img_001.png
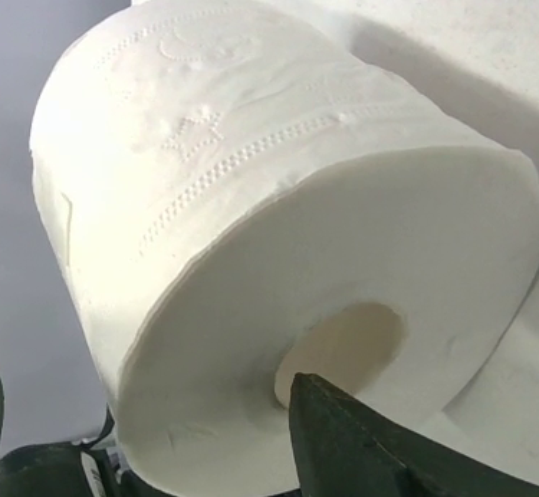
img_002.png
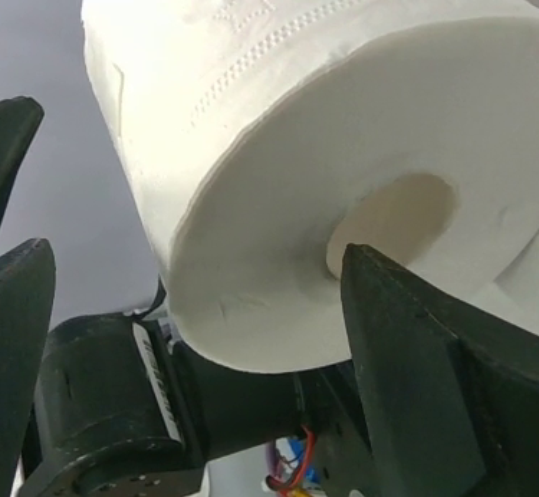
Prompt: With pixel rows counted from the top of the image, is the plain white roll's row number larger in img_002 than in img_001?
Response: no

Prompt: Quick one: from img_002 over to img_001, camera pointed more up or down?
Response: up

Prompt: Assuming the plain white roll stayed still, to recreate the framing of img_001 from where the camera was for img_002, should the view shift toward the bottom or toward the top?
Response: toward the top

